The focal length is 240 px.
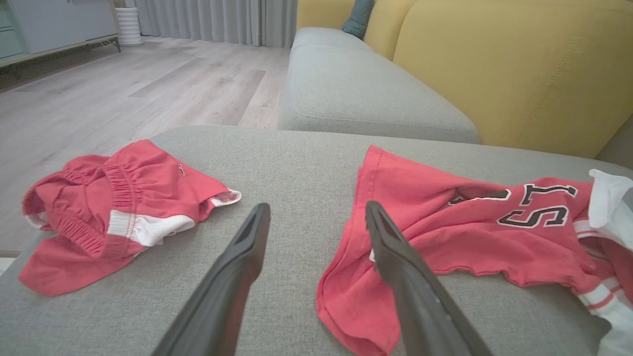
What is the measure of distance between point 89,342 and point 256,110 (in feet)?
4.746

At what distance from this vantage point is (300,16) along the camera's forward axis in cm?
243.2

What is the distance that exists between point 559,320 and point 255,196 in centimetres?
31.3

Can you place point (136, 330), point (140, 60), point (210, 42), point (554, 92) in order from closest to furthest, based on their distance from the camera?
point (136, 330)
point (554, 92)
point (140, 60)
point (210, 42)

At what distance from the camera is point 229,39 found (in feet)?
10.671

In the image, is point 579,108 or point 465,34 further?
point 465,34

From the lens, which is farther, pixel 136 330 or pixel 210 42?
pixel 210 42

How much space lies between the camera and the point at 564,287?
219mm

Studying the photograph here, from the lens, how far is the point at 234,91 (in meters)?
1.693

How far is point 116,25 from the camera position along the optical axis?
2228mm

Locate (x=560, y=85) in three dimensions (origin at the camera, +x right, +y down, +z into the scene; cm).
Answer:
(56.5, -24.1, 52.9)

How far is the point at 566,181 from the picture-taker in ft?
0.825

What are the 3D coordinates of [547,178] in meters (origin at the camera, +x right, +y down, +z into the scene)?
(0.258, -0.012, 0.260)

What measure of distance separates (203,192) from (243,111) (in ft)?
4.258

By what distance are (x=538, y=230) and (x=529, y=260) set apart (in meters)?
0.046

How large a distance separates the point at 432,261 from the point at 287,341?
0.473ft

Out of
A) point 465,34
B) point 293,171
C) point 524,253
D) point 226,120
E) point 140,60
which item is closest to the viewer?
point 524,253

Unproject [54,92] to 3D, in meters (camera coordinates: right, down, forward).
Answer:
(-1.625, -0.601, 1.398)

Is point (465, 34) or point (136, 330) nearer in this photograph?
point (136, 330)

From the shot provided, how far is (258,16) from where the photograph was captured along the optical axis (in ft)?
10.137

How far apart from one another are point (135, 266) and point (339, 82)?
724 millimetres

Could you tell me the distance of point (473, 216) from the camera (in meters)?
0.247

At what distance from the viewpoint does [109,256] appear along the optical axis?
0.185 metres
